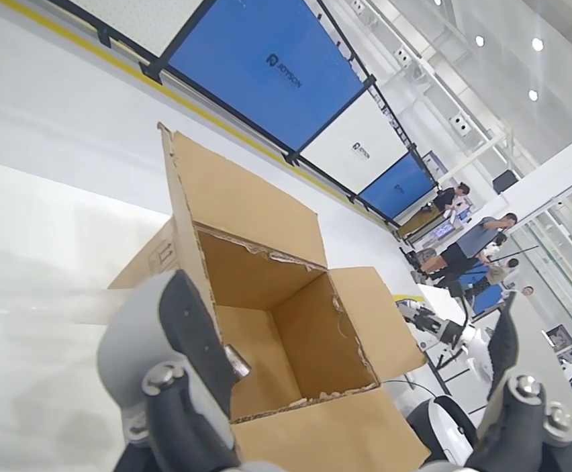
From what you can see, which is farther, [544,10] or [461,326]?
[544,10]

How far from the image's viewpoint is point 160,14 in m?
2.19

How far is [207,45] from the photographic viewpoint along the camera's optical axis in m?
2.42

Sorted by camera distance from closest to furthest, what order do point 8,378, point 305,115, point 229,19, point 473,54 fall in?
point 8,378 → point 229,19 → point 305,115 → point 473,54

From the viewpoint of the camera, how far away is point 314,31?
2554mm

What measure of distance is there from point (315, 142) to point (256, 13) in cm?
132.6

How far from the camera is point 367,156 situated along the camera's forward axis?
12.762 ft

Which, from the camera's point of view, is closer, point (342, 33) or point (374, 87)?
point (342, 33)

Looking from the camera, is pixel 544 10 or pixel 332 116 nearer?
pixel 332 116

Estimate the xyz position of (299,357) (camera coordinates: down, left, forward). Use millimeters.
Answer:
(222, -22, 573)

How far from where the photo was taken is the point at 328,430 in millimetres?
314

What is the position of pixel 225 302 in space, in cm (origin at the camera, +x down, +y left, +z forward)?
(11.4, 10.2, 56.9)

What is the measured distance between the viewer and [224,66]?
2572mm

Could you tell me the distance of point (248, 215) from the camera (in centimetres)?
48.6

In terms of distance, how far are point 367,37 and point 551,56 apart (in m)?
3.21

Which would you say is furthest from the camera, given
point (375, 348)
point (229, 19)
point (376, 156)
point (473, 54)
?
point (473, 54)

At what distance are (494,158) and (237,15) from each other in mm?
5789

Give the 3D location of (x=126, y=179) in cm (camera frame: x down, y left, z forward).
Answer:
(-24.9, 71.4, 163.9)

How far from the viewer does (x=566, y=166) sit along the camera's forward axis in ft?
13.70

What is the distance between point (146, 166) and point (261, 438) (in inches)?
69.48

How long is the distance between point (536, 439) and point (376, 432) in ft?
1.19

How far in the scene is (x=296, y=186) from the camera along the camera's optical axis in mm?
3238

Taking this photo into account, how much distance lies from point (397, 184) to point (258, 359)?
4.46m
